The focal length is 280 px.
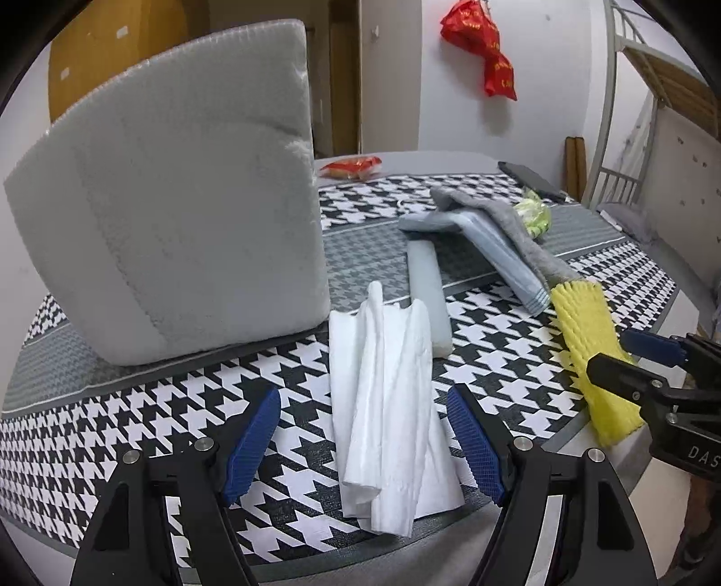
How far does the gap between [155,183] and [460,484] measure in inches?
6.91

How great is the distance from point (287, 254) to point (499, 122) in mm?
1724

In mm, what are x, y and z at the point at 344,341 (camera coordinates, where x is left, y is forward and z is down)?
(9, 136, 14)

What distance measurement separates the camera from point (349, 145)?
2.41 meters

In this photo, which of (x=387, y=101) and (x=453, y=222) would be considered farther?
(x=387, y=101)

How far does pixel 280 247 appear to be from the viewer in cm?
11.4

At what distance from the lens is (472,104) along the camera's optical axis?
3.516 feet

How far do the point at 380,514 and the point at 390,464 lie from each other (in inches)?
0.76

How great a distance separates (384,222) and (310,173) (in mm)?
169

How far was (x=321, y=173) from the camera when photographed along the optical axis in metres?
0.36

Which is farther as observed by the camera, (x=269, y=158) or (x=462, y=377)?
(x=462, y=377)

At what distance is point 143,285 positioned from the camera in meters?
0.10

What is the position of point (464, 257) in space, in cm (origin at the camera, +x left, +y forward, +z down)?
(-8.4, 21.6, -4.7)

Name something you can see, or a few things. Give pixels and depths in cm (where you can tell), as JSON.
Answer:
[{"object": "crumpled white tissue", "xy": [388, 406], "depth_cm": 10.5}, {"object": "pale foam strip", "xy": [428, 298]}, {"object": "white foam block", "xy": [180, 203], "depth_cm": 8.5}]

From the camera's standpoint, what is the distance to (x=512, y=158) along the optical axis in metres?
1.38

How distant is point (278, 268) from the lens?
0.12 meters

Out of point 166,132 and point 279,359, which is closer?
point 166,132

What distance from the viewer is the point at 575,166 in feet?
4.78
